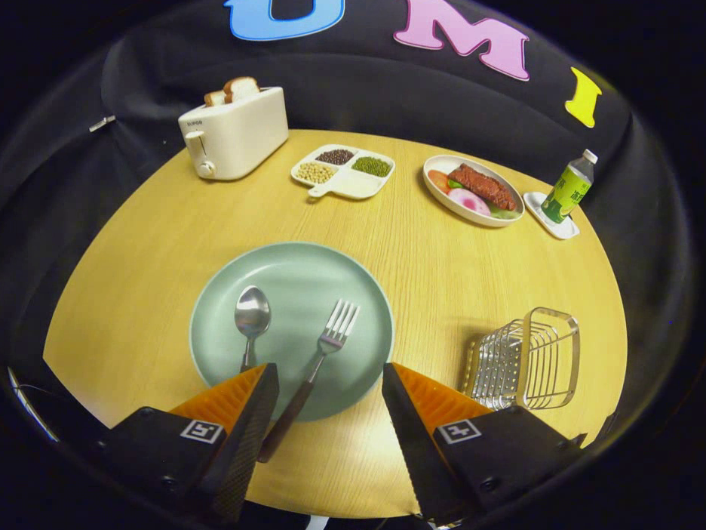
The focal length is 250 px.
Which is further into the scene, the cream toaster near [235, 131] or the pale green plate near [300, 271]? cream toaster
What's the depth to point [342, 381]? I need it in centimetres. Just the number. 20.4
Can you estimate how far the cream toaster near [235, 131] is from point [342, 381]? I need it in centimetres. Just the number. 42.6
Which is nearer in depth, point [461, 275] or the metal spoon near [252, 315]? metal spoon near [252, 315]
